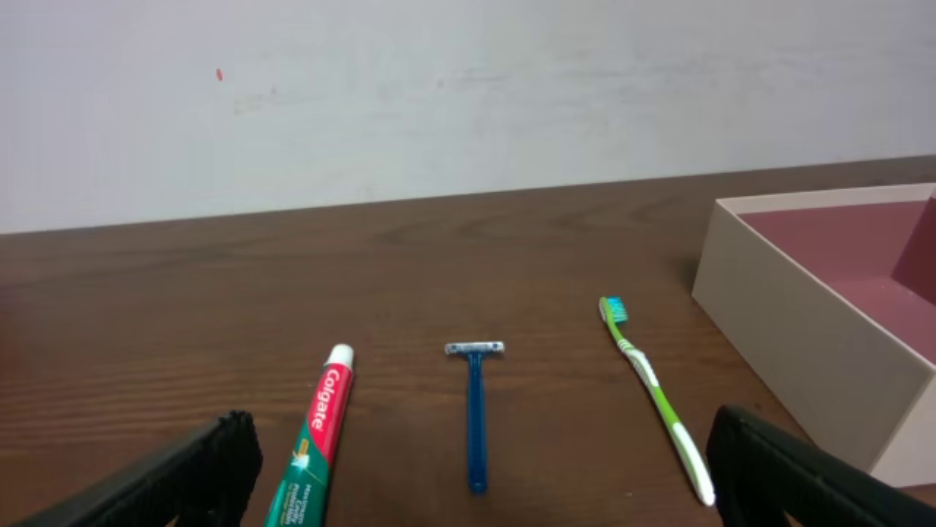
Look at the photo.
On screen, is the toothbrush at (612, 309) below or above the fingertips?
above
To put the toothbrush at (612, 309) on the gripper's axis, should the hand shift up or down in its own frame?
down
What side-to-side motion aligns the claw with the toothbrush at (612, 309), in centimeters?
right 11.5 centimeters
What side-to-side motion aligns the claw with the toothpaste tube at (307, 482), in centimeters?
left 9.0 centimeters
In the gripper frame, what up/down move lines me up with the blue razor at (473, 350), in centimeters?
down 14.5 centimeters
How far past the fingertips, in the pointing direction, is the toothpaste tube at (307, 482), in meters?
0.111 meters
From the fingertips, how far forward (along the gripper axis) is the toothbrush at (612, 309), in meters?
0.262 meters
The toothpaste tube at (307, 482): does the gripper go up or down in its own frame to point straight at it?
down
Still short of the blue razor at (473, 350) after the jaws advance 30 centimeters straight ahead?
no
